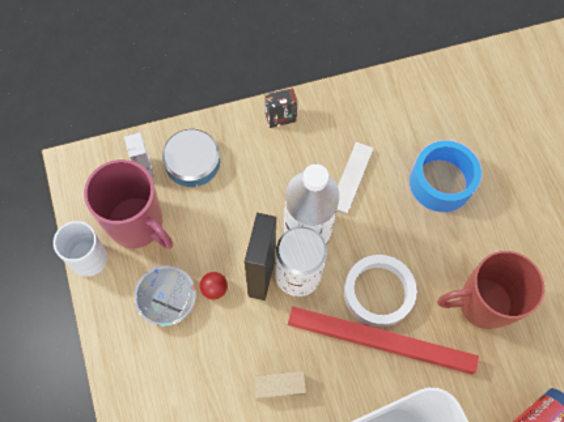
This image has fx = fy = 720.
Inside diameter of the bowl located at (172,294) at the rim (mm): 79 millimeters
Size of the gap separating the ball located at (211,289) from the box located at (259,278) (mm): 30 millimeters
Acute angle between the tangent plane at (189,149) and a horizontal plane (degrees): 0 deg
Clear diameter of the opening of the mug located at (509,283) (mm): 85 millimeters
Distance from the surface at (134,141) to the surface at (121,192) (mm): 82 millimeters
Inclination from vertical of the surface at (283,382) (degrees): 90 deg
